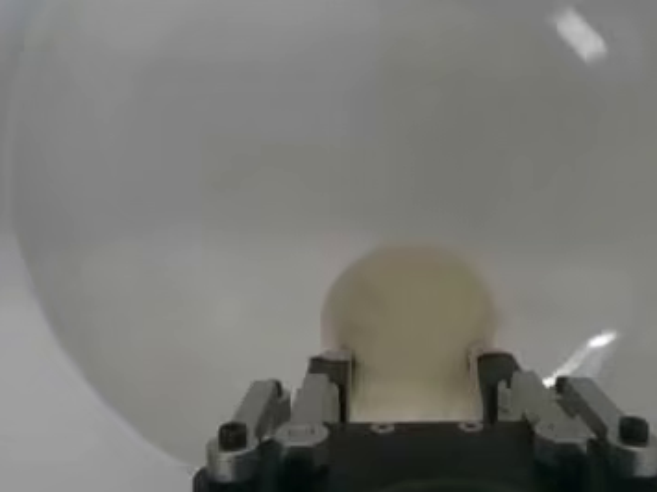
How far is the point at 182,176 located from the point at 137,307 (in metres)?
0.065

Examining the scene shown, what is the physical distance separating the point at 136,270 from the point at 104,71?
0.301 feet

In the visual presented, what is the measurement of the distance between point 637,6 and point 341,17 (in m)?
0.167

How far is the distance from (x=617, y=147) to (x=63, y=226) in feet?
0.922

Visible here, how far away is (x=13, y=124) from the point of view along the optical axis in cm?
27.0

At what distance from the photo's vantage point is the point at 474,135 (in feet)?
1.020

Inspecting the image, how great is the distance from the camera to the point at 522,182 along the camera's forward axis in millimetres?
317

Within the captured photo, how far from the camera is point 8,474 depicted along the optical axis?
30.3 centimetres

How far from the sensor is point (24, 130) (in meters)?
0.272

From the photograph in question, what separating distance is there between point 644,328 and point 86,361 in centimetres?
29.5

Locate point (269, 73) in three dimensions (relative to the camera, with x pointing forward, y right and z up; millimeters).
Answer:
(294, -28, 83)

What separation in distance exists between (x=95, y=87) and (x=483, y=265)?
0.208 meters

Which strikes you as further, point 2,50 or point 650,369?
point 650,369

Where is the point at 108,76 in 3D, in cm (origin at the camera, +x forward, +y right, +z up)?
(28.0, -9.8, 7.6)

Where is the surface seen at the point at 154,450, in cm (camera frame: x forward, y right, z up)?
(29.4, -8.0, -9.5)

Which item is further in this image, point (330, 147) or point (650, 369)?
point (650, 369)

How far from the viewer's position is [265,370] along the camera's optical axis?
311 millimetres

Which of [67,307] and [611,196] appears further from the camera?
[611,196]

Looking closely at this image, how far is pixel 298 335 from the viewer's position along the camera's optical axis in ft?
1.024

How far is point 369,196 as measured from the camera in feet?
1.012

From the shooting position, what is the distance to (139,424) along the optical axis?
0.286 meters

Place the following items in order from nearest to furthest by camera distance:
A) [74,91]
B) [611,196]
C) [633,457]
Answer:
[633,457]
[74,91]
[611,196]

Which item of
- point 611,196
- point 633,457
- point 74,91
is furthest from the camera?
point 611,196
